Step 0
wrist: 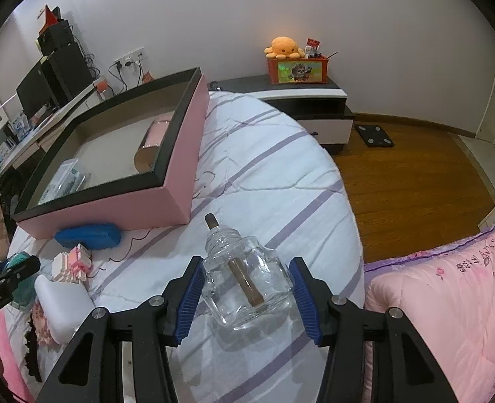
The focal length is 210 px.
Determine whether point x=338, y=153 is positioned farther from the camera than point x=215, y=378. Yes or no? yes
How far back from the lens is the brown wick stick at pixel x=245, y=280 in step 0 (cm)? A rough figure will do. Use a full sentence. The brown wick stick at pixel x=245, y=280 in step 0 is at a depth of 11 centimeters.
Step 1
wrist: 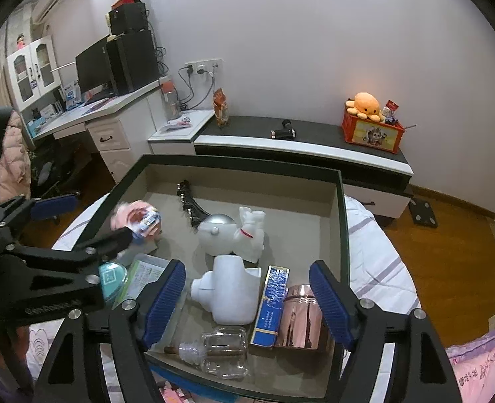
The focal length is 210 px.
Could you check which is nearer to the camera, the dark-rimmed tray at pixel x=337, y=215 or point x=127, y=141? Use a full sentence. The nearer to the camera, of the dark-rimmed tray at pixel x=337, y=215 and point x=127, y=141, is the dark-rimmed tray at pixel x=337, y=215.
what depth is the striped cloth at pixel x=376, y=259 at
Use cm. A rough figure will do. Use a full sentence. The z-distance from the camera to the striped cloth at pixel x=376, y=259 is 20 centimeters.
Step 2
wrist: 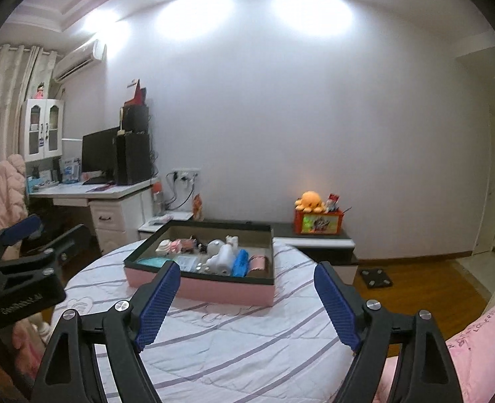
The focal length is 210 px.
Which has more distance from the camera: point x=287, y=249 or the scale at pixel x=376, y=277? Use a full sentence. As for the scale at pixel x=376, y=277 and point x=287, y=249, the farther away is the scale at pixel x=376, y=277.
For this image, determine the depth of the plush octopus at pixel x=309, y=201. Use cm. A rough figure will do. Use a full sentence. In camera coordinates, the plush octopus at pixel x=309, y=201 has a depth of 131 centimeters.
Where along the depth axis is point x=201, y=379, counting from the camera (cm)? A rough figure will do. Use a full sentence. The depth of point x=201, y=379 is 17 centimeters.
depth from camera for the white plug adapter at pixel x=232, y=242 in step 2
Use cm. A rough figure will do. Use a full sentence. The white plug adapter at pixel x=232, y=242 in step 2 sits 44 centimeters from the camera.
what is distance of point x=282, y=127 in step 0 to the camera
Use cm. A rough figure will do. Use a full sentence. In camera coordinates, point x=282, y=127 in step 0 has a depth of 22 centimeters.
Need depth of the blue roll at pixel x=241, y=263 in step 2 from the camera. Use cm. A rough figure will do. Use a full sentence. Relative to the camera, the blue roll at pixel x=241, y=263 in step 2 sits at a depth of 38 centimeters.
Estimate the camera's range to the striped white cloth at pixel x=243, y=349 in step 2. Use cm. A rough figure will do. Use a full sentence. The distance from the camera to the striped white cloth at pixel x=243, y=349 in step 2 is 22 centimeters.
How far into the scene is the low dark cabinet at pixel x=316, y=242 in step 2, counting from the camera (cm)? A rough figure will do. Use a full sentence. The z-distance from the camera to the low dark cabinet at pixel x=316, y=242 in step 2 is 122 centimeters.
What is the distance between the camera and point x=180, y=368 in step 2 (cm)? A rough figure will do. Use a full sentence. The photo places point x=180, y=368 in step 2 at a depth of 18 centimeters.
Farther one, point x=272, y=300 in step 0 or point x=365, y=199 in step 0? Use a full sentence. Of point x=272, y=300 in step 0 and point x=365, y=199 in step 0, the more distant from the viewpoint is point x=365, y=199 in step 0.
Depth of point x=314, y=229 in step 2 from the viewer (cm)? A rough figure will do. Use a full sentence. Seen from the camera, point x=314, y=229 in step 2 lies at a depth of 134 centimeters.
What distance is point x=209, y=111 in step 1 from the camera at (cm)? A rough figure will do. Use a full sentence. Measured from the camera, point x=209, y=111 in step 1 is 122 centimeters away.
